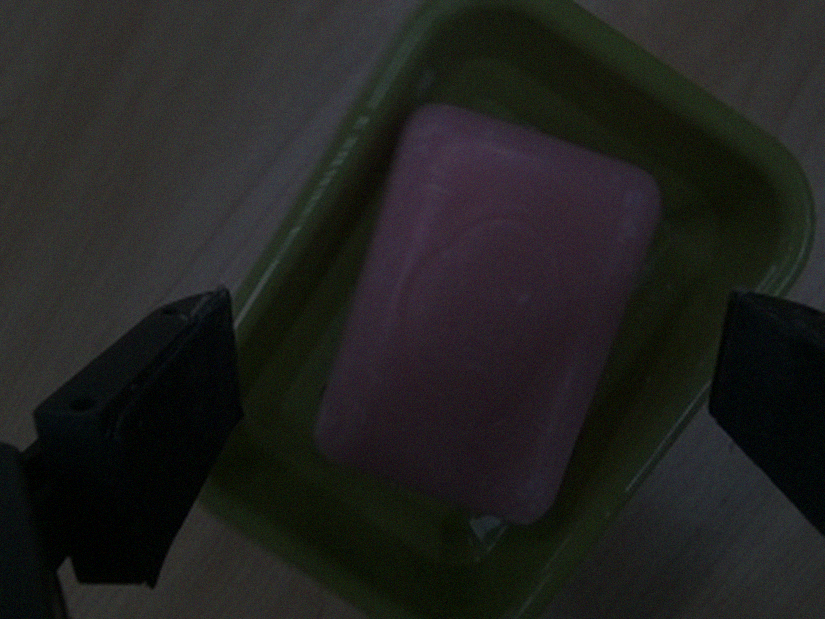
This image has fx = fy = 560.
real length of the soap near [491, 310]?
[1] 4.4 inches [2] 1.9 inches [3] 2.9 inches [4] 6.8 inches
3

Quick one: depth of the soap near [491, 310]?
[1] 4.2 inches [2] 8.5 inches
1

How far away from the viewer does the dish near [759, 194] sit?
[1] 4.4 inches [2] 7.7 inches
1

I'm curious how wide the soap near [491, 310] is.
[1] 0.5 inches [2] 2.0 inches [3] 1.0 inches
2

